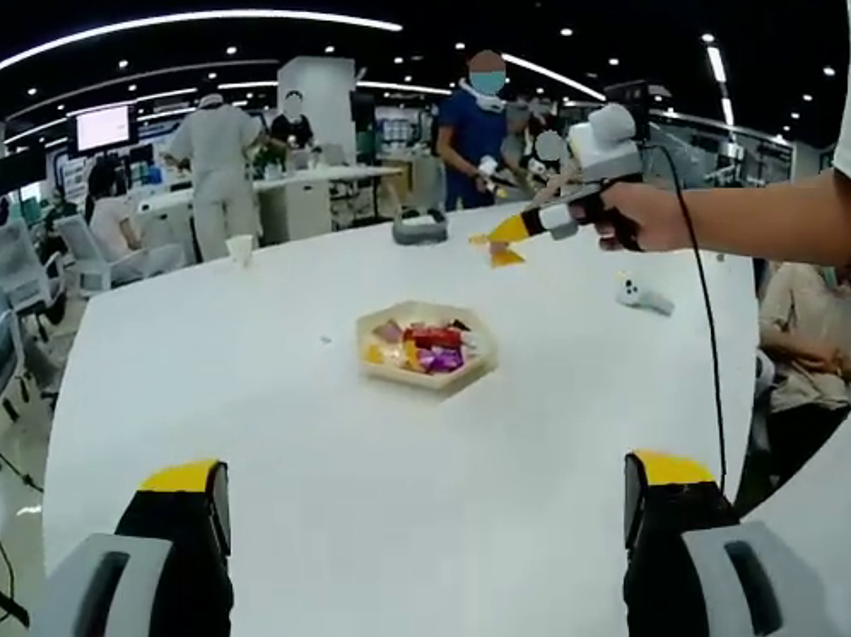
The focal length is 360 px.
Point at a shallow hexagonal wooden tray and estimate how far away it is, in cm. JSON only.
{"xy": [404, 313], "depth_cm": 60.8}
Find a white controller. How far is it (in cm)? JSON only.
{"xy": [633, 296], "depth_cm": 67.5}
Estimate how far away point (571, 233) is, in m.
0.351
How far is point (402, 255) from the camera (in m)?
0.950
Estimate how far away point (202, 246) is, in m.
2.084
